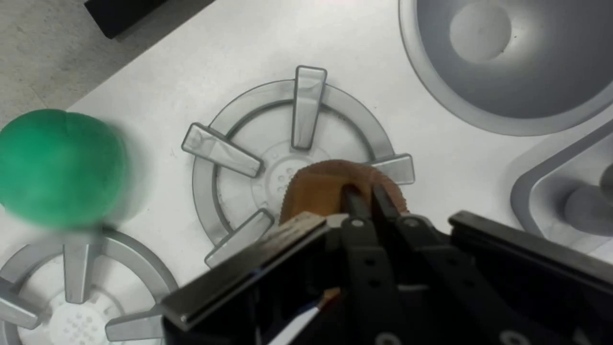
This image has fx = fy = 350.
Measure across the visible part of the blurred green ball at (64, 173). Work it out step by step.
Actual span ≈ 6.7 cm
Endpoints: (64, 110), (64, 230)
Span in the image = 230 - 110 = 120 px
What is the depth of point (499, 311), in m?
0.077
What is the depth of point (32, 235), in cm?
23.7
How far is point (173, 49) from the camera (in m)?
0.227
